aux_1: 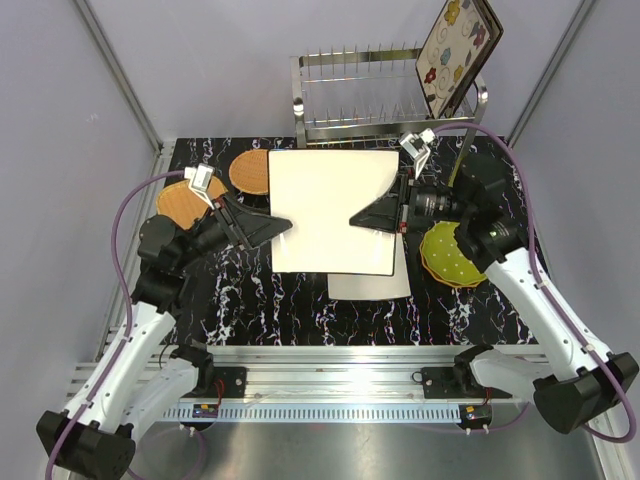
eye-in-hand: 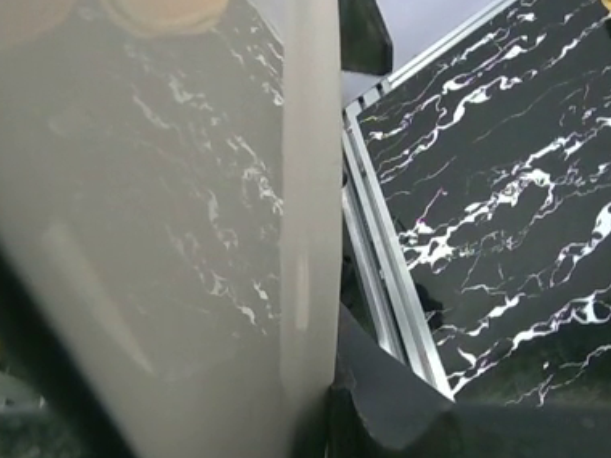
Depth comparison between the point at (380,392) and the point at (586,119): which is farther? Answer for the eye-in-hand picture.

point at (586,119)

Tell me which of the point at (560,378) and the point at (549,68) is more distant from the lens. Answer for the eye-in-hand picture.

point at (549,68)

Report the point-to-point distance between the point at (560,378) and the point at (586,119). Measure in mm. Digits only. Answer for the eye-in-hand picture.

245

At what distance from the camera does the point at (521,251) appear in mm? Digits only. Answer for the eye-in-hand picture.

560

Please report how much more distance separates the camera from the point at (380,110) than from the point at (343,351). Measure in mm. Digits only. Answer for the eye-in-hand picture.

678

